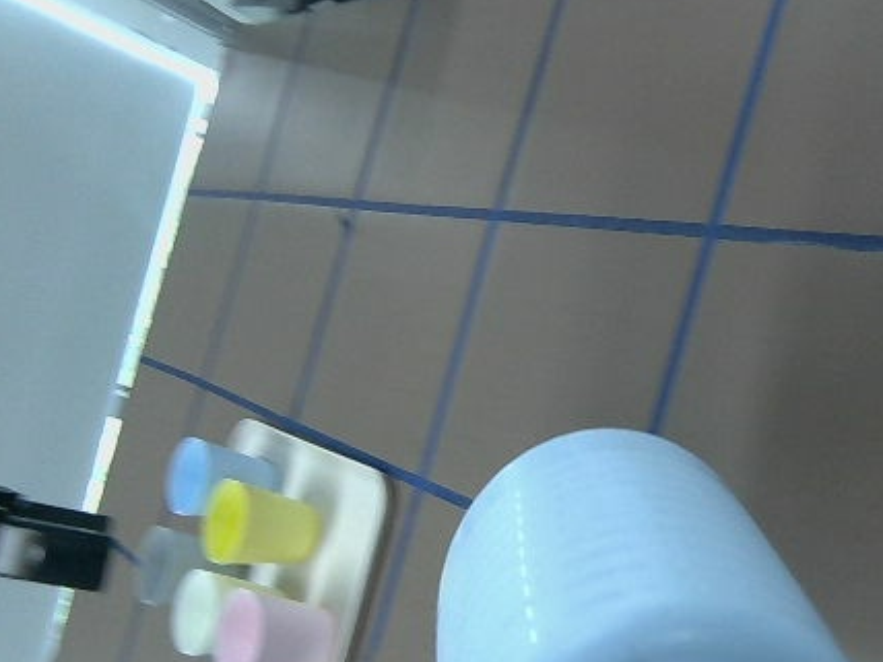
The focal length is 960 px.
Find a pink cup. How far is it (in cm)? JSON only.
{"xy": [269, 636], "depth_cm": 79.5}
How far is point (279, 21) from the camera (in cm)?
122.8
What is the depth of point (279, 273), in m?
1.081
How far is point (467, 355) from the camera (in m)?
0.807
